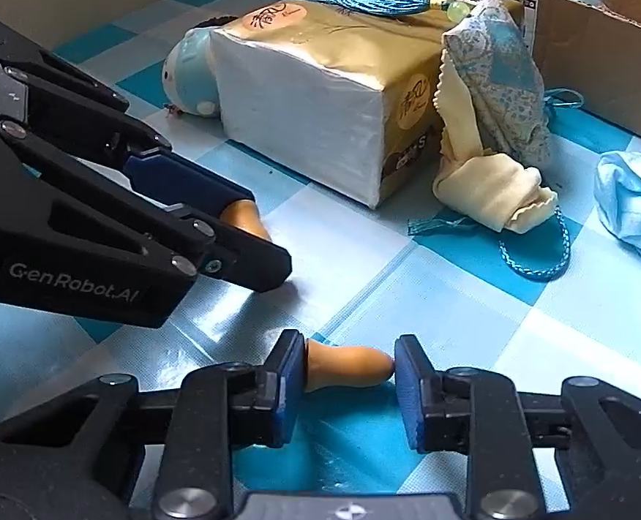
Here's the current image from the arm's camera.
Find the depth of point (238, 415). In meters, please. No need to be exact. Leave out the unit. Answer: 0.10
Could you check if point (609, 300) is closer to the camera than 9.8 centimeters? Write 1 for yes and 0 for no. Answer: 0
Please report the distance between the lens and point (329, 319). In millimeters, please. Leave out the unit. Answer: 190
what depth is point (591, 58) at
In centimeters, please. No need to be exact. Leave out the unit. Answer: 25
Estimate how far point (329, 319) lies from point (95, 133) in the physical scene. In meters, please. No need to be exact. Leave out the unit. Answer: 0.11
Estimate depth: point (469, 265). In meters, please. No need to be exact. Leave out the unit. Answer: 0.21
